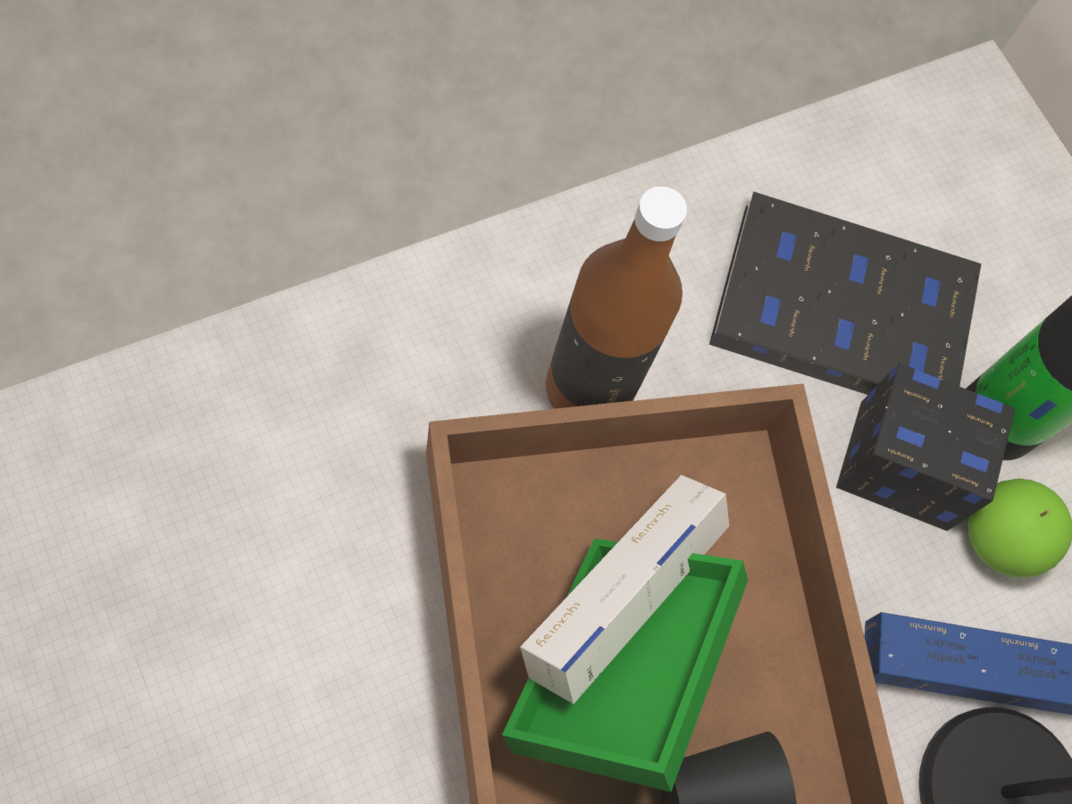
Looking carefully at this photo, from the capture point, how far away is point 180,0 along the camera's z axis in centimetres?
198.0

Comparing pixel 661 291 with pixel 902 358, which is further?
pixel 902 358

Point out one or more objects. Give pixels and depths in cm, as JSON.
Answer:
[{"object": "book", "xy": [842, 298], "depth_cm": 111.2}, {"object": "tray", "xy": [639, 684], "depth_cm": 92.6}]

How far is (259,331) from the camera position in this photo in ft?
3.50

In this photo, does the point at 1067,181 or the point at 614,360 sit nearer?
the point at 614,360

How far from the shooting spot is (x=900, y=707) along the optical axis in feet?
3.33

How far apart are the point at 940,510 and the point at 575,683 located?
34.9 cm

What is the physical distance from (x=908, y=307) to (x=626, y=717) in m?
0.45

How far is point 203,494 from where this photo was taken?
3.319 ft

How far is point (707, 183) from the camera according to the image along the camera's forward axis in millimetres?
1169

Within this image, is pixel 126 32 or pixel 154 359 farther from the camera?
pixel 126 32

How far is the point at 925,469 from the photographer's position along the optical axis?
994 mm

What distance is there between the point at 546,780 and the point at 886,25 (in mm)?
1579

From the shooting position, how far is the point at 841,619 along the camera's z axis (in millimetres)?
962

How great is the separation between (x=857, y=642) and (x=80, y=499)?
0.60 meters

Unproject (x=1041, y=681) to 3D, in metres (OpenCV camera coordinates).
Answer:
(0.392, 0.217, 0.995)

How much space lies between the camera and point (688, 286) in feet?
3.70

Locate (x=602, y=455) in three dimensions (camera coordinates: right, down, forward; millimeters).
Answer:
(55, 44, 1059)
